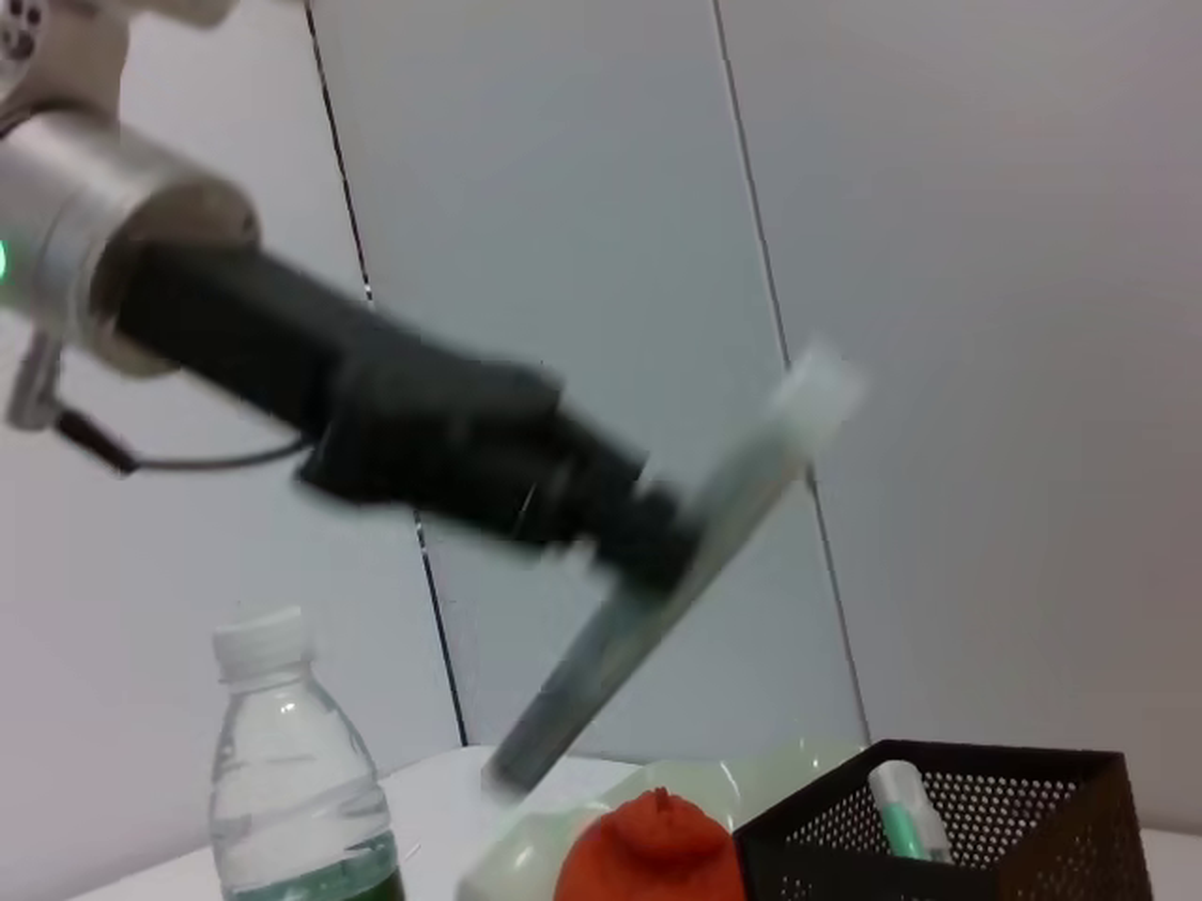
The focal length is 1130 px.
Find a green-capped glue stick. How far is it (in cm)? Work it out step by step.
Position in the image: (913, 811)
Opposite edges: (883, 824), (931, 808)
Span in the image = sqrt((931 - 883)^2 + (824 - 808)^2) = 51 px
True span: about 1.4 cm
Distance from the camera = focal length * true span / span in the image = 1130 * 1.4 / 51 = 31.0 cm
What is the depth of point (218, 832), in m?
0.390
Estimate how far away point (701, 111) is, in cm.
63.0
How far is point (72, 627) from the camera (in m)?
0.759
